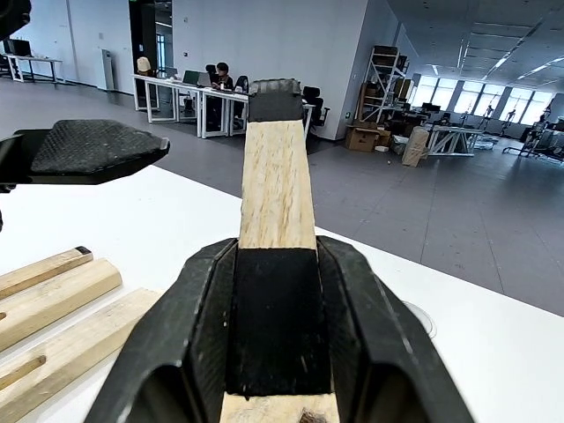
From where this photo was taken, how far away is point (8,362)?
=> ~18.9 cm
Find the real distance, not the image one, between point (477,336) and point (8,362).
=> ~43.4 cm
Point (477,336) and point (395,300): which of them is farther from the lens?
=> point (477,336)
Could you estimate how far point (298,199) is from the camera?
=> ~10.9 cm
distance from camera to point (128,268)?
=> ~32.8 cm
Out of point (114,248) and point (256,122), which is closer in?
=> point (256,122)
